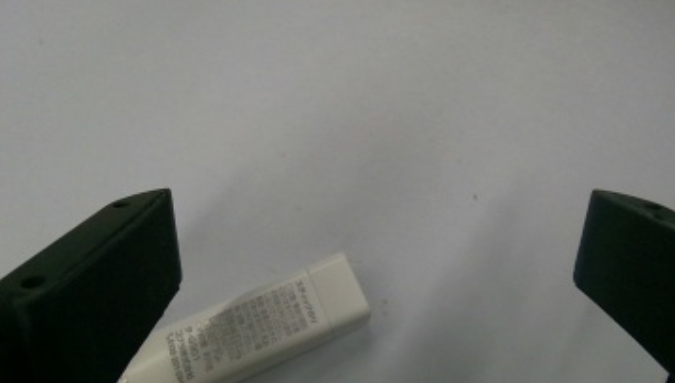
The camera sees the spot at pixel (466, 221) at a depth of 5.5 inches.
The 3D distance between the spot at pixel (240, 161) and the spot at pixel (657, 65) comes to 6.7 inches.
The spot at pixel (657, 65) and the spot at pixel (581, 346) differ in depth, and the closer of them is the spot at pixel (581, 346).
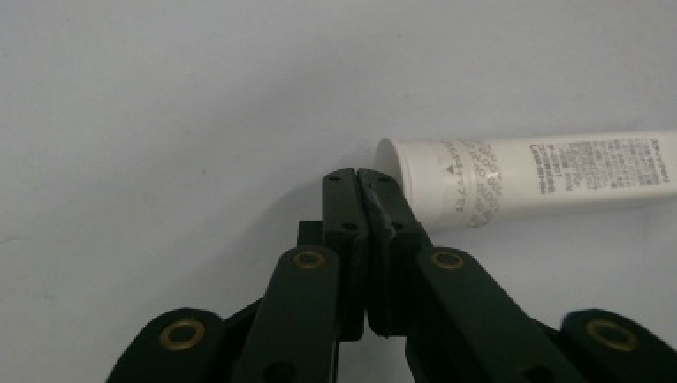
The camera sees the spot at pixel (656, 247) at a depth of 4.9 inches.
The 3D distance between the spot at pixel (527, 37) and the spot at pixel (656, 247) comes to 3.2 inches.
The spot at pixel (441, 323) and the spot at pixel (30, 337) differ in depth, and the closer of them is the spot at pixel (441, 323).
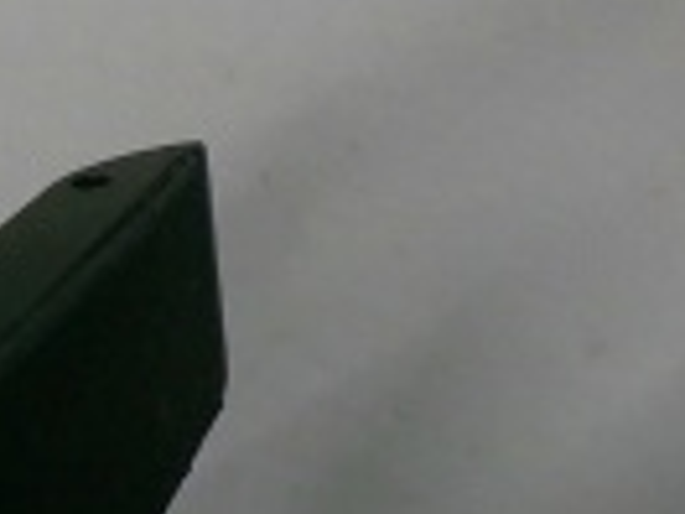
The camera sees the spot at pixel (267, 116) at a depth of 5.4 inches.
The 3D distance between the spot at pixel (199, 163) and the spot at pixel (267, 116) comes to 1.4 inches.
